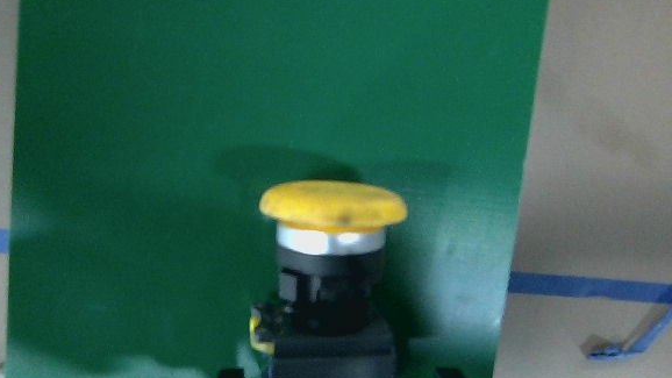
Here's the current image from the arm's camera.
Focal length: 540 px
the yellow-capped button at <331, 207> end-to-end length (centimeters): 3.9
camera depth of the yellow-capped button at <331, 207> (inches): 5.3
